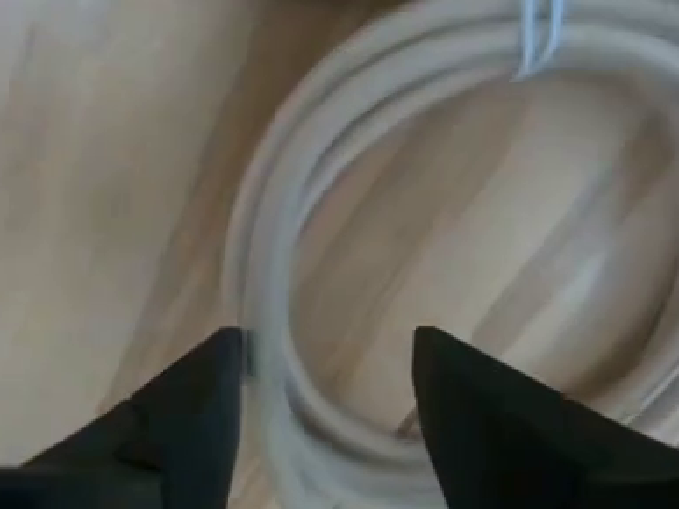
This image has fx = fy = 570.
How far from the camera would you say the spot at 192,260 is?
5.0 in
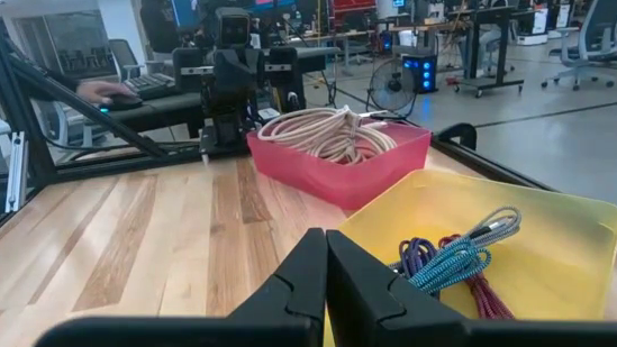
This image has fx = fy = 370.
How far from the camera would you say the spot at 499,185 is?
15.5 in
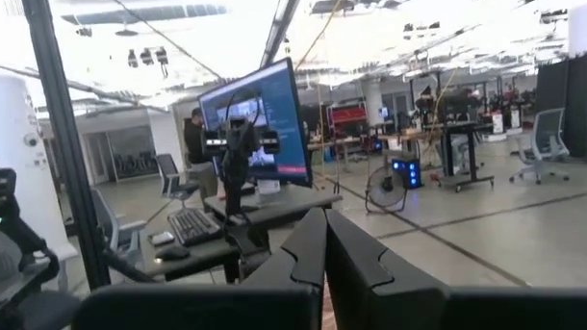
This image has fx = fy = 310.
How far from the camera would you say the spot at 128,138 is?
173.5 in
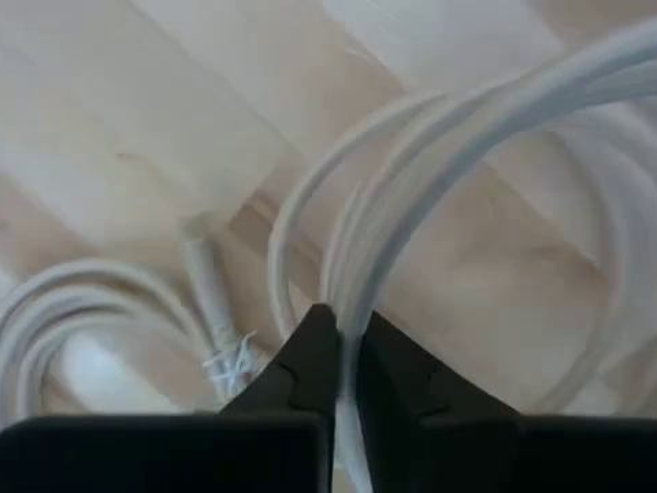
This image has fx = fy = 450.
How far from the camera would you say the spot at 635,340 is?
7.3 in
